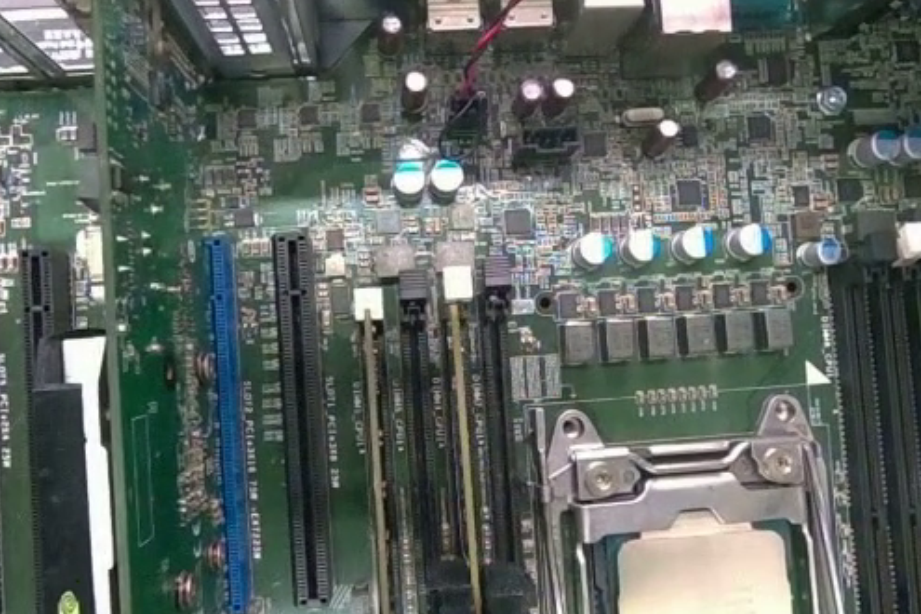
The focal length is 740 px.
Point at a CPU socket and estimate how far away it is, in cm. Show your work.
Pixel: (706, 564)
Opposite edges: (539, 566), (836, 549)
Span in the image = √((836 - 539)² + (566 - 549)²) = 297 px
Actual span ≈ 7.7 cm
Depth = focal length · actual span / span in the image = 740 · 7.7 / 297 = 19.2 cm
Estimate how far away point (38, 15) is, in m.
0.16
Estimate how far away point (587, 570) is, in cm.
18.3
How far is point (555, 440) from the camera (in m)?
0.19
